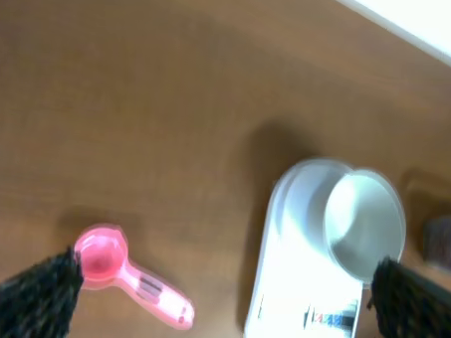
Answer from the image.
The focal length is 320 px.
Prompt: I'm trying to aim at the small white digital scale @ [306, 294] — tell me the sideways and up/down shift.
Response: 8.6 cm right, 23.3 cm down.

Prompt: What is the forward (approach-axis) distance from the jaw tips to the small white digital scale @ [306, 294]?
Response: 19.6 cm.

